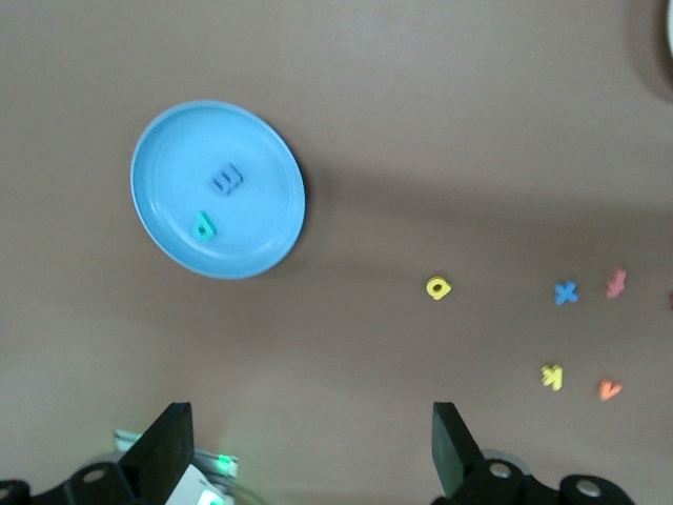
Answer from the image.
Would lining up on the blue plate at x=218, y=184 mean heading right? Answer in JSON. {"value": false}
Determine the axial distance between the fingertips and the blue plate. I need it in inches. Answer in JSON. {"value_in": 12.2}
